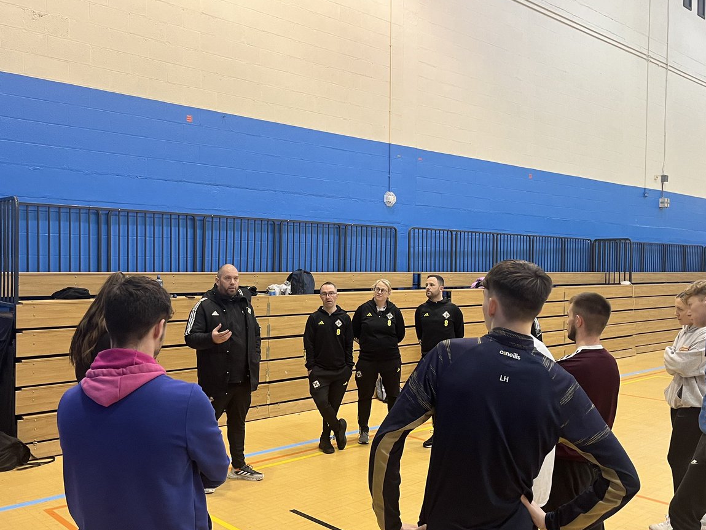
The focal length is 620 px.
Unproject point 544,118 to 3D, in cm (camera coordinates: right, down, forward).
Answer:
(431, -329, 1400)

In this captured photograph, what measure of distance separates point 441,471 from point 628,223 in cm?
1634

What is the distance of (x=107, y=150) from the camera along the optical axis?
7.91 m

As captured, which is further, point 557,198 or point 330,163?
point 557,198

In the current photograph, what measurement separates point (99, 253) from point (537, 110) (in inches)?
395

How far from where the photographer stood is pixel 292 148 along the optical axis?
9749 millimetres

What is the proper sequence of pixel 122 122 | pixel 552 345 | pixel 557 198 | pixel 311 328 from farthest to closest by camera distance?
pixel 557 198 > pixel 552 345 > pixel 122 122 > pixel 311 328

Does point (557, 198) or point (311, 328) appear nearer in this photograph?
point (311, 328)

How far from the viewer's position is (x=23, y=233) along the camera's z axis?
7246 mm

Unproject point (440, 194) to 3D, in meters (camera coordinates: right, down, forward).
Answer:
(1.68, -1.35, 11.92)

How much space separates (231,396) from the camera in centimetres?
569

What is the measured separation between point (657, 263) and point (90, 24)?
15661 millimetres

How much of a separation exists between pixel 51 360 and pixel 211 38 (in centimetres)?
493

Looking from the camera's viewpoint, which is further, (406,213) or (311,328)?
(406,213)

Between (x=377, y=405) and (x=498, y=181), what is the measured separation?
20.6ft

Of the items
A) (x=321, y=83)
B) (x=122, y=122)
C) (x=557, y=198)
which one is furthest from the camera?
(x=557, y=198)

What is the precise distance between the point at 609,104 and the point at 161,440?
1621 cm

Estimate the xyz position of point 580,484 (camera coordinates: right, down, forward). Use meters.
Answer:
(1.06, 1.03, 2.89)

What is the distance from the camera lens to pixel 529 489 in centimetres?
198

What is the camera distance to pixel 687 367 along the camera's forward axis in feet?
12.2

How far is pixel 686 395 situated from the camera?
3693 millimetres

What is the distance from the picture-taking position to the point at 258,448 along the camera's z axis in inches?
262

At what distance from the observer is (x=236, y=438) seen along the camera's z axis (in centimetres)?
571
